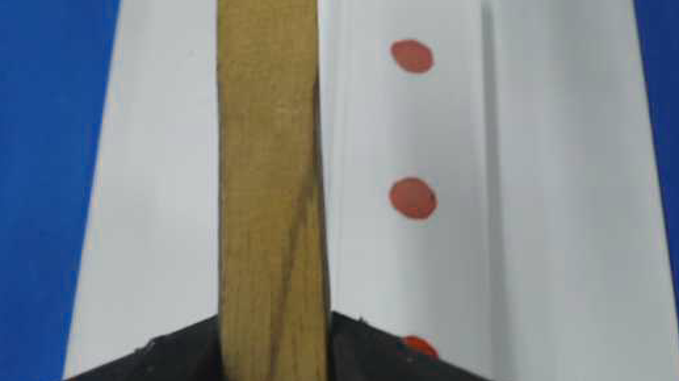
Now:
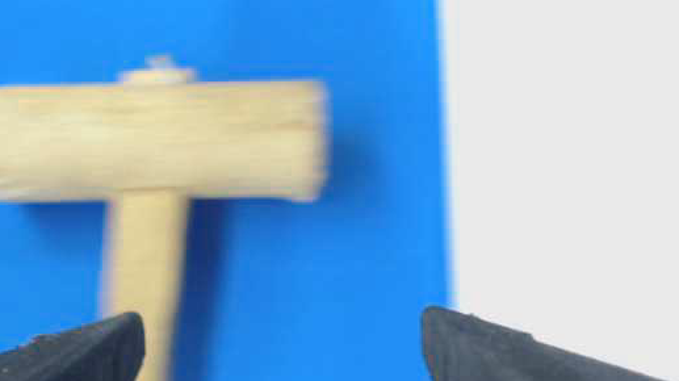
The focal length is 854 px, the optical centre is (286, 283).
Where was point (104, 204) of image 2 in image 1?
out of view
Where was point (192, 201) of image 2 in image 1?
out of view
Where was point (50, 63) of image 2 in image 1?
out of view
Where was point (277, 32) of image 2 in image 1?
out of view
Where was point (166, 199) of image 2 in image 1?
out of view
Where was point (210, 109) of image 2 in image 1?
out of view
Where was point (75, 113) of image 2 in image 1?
out of view
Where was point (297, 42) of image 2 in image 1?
out of view
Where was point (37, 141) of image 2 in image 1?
out of view
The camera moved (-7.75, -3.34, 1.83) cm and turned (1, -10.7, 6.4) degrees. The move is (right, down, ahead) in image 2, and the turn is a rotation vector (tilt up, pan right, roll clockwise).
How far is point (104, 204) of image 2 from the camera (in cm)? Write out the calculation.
In image 1: out of view, so can't triangulate
Estimated depth ≈ 31.8 cm
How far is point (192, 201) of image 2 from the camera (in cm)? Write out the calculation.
In image 1: out of view, so can't triangulate
Estimated depth ≈ 31.7 cm
